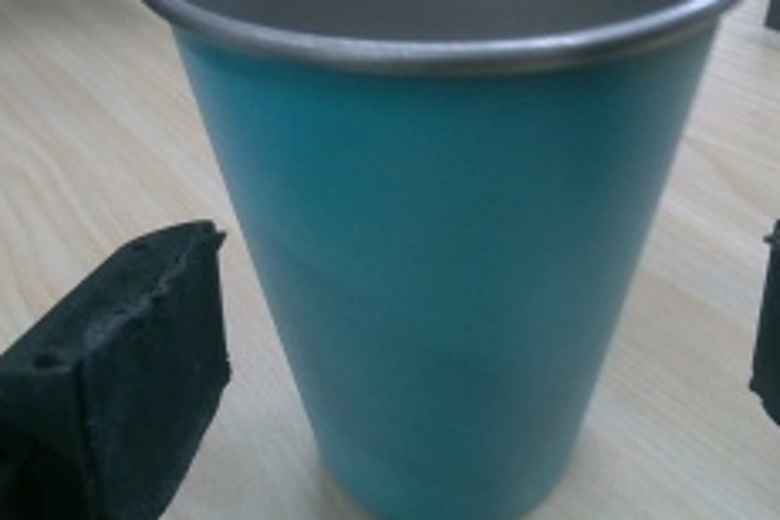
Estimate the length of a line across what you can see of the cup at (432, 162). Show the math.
Actual span ~ 7.2 cm
Edge pixels: (187, 65), (642, 246)
Apparent span = sqrt((642 - 187)**2 + (246 - 65)**2) = 490 px
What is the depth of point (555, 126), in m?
0.09
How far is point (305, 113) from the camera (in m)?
0.09
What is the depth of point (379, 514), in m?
0.15
